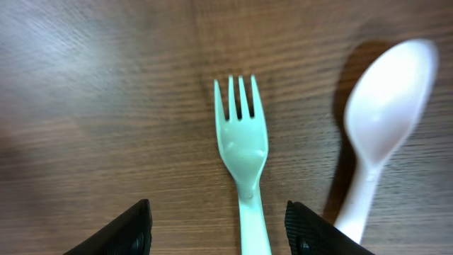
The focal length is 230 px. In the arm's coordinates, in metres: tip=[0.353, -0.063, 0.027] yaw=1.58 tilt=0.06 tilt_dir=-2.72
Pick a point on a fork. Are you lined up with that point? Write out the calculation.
Fork: pixel (241, 133)
Where the gripper would land: (225, 169)
Error right in the picture ≈ 0.008 m
Error up in the picture ≈ 0.021 m
Picture right, in the arm's axes = (cos(yaw), sin(yaw)) = (cos(1.58), sin(1.58)) = (-0.009, 1.000)
Picture up, in the arm's axes = (-sin(yaw), cos(yaw)) = (-1.000, -0.009)
Move = error right · picture right + error up · picture up = 0.008 · (-0.009, 1.000) + 0.021 · (-1.000, -0.009) = (-0.021, 0.008) m
Target = tip + move = (0.353, -0.063) + (-0.021, 0.008) = (0.332, -0.055) m
Distance to move = √((-0.021)² + 0.008²) = 0.022 m
Lined up (within 0.02 m)? 0.022 ≥ 0.02, so no
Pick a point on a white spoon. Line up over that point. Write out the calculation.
White spoon: pixel (391, 93)
Where the gripper would land: (225, 169)
Error right in the picture ≈ 0.072 m
Error up in the picture ≈ 0.044 m
Picture right, in the arm's axes = (cos(yaw), sin(yaw)) = (cos(1.58), sin(1.58)) = (-0.009, 1.000)
Picture up, in the arm's axes = (-sin(yaw), cos(yaw)) = (-1.000, -0.009)
Move = error right · picture right + error up · picture up = 0.072 · (-0.009, 1.000) + 0.044 · (-1.000, -0.009) = (-0.045, 0.072) m
Target = tip + move = (0.353, -0.063) + (-0.045, 0.072) = (0.308, 0.009) m
Distance to move = √((-0.045)² + 0.072²) = 0.085 m
Lined up already (within 0.02 m)? 0.085 ≥ 0.02, so no
